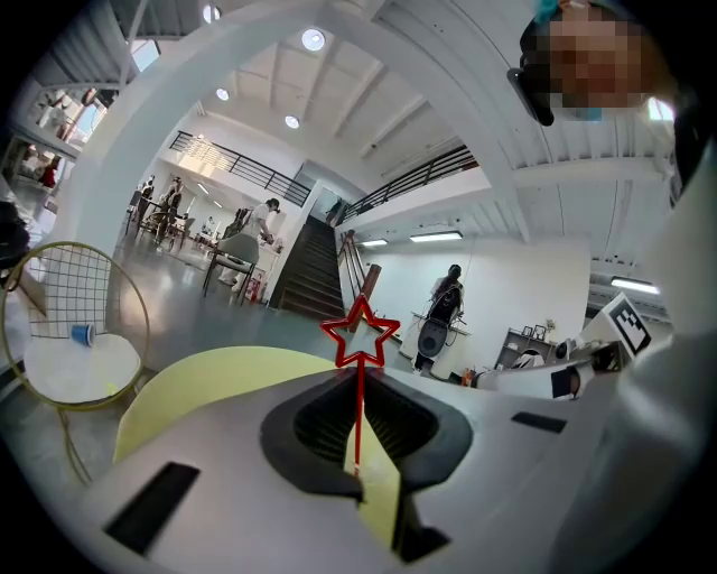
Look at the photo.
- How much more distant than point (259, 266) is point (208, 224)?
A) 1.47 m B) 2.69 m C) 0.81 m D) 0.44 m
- B
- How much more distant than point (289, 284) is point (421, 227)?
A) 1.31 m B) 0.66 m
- B
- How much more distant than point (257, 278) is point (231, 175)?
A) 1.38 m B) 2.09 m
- B
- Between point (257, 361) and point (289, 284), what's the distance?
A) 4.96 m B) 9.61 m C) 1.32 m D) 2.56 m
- D
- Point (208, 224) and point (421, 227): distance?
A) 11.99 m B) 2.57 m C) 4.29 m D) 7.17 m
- D
